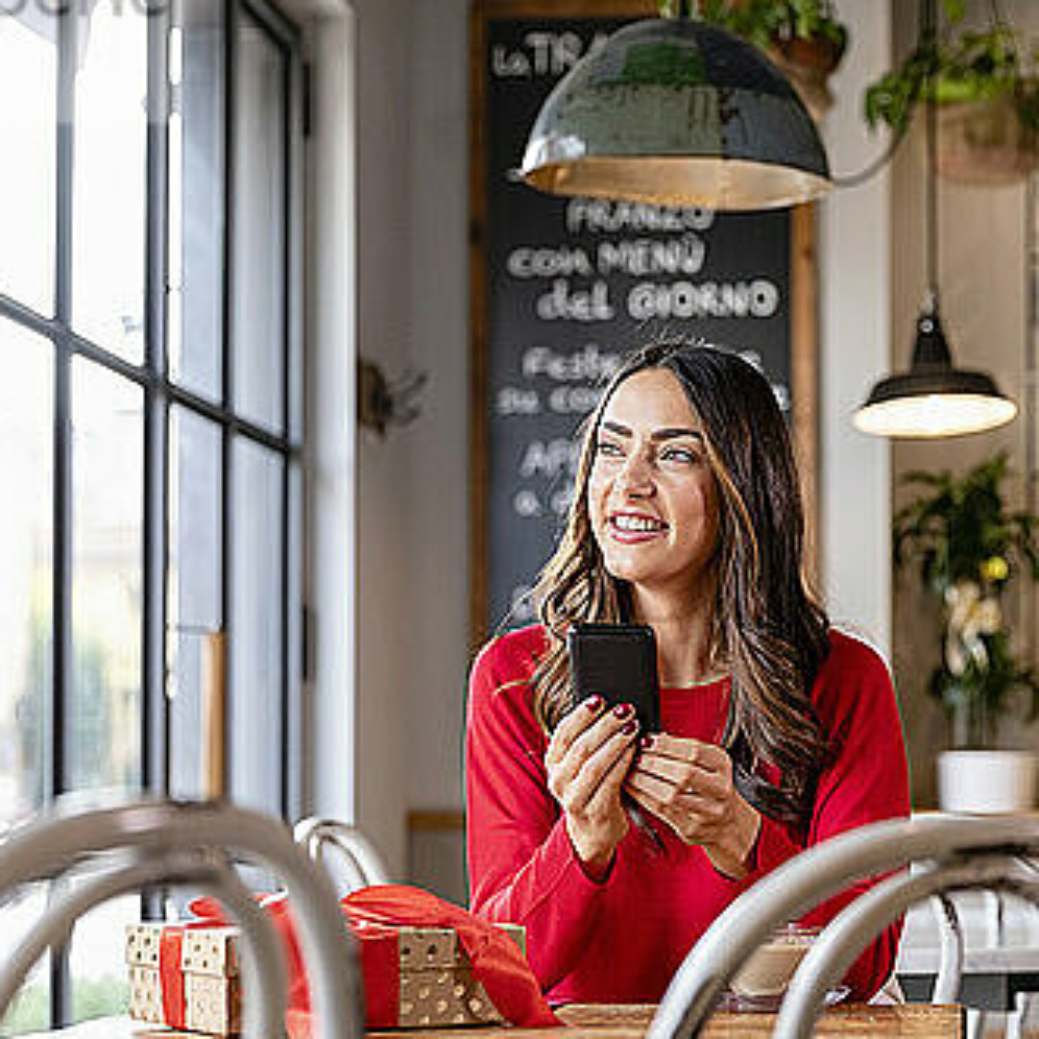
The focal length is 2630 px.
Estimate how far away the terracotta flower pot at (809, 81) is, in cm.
523.4
